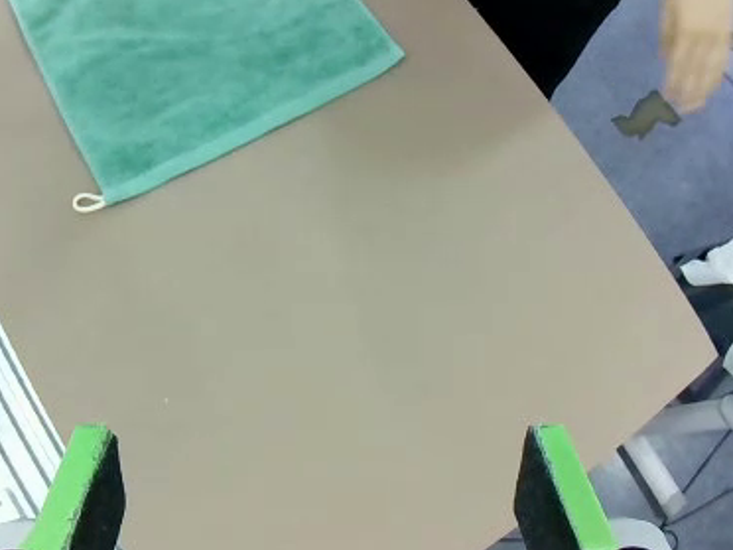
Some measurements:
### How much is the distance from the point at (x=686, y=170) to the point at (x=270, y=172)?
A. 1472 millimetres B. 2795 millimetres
A.

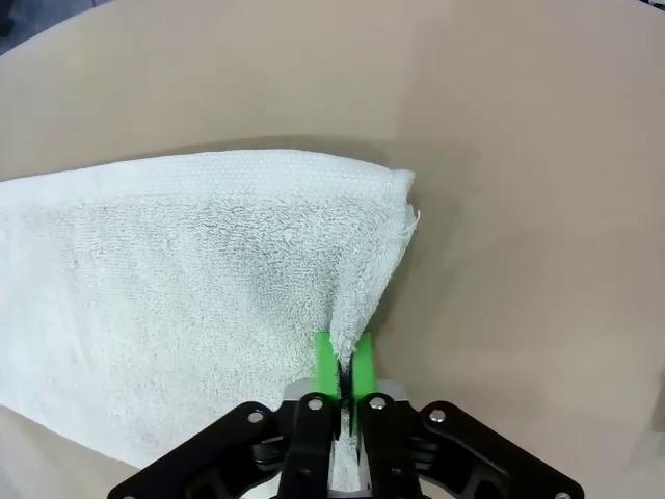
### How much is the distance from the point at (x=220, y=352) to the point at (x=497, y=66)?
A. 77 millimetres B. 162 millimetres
B.

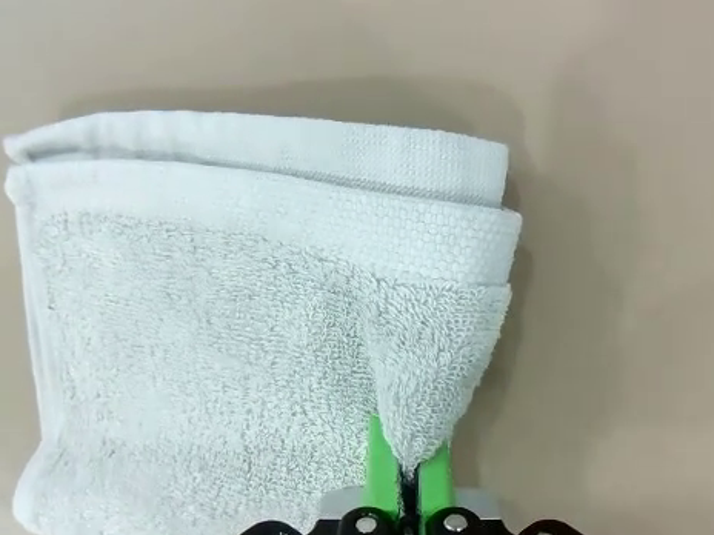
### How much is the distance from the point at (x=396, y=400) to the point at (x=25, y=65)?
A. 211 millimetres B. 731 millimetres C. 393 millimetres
A.

